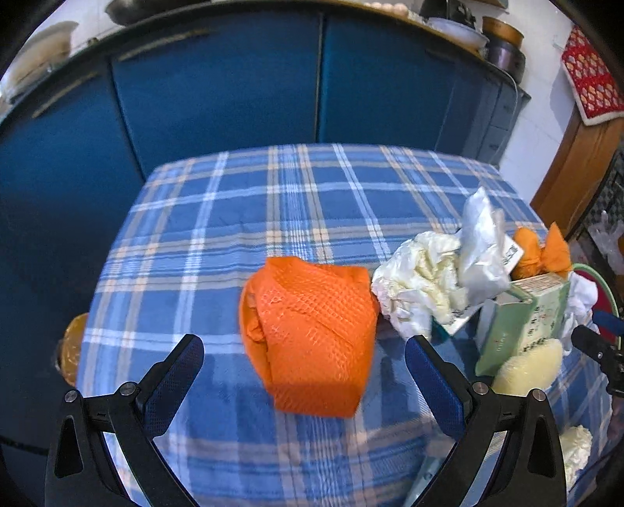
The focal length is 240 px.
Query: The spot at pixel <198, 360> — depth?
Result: ~10 centimeters
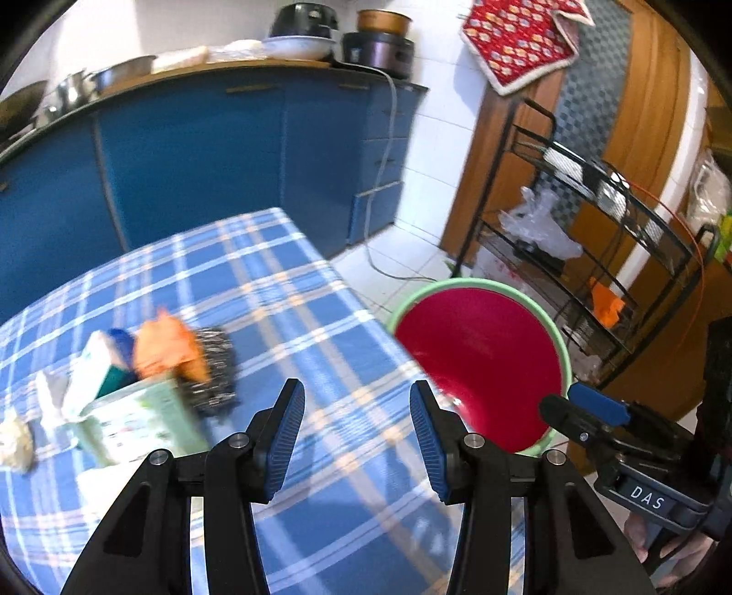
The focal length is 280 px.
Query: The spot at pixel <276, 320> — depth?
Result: ~25 centimeters
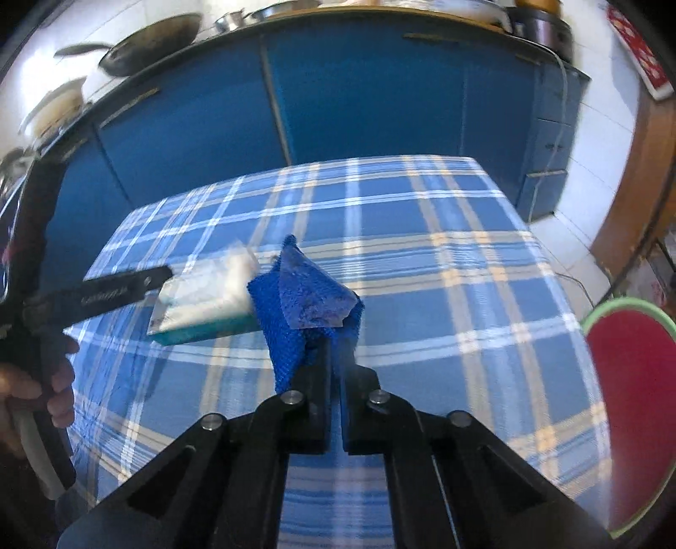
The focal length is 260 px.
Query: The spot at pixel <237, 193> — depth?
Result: ~29 centimeters
